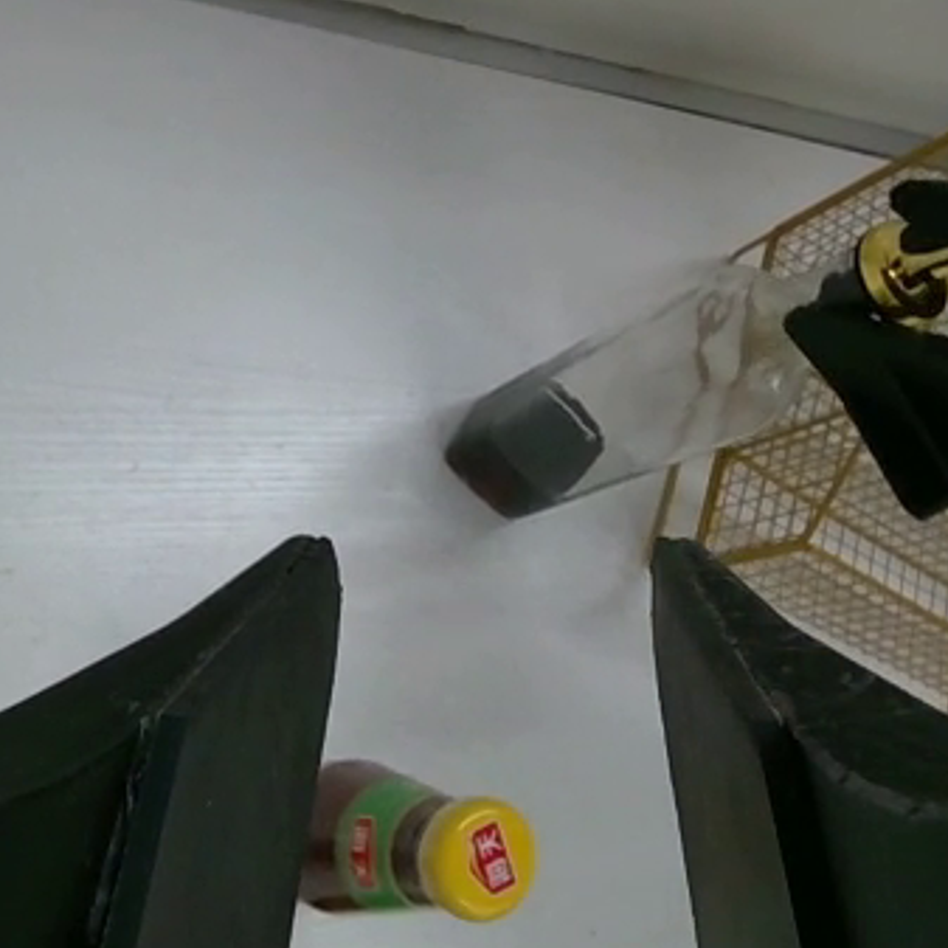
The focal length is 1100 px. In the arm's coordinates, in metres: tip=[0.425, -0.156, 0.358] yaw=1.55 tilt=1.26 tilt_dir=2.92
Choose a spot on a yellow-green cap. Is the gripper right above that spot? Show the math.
Yellow-green cap: at (476, 859)
Where the gripper would land: (65, 716)
Error right in the image: about 0.083 m
Error up in the image: about -0.046 m
Image right, in the arm's axes = (cos(yaw), sin(yaw)) = (cos(1.55), sin(1.55)) = (0.021, 1.000)
Image up, in the arm's axes = (-sin(yaw), cos(yaw)) = (-1.000, 0.021)
Move = error right * image right + error up * image up = 0.083 * (0.021, 1.000) + (-0.046) * (-1.000, 0.021) = (0.048, 0.082) m
Target = tip + move = (0.425, -0.156) + (0.048, 0.082) = (0.473, -0.074) m
Distance to move = sqrt(0.048^2 + 0.082^2) = 0.095 m
Lined up (within 0.02 m)? 0.095 >= 0.02, so no
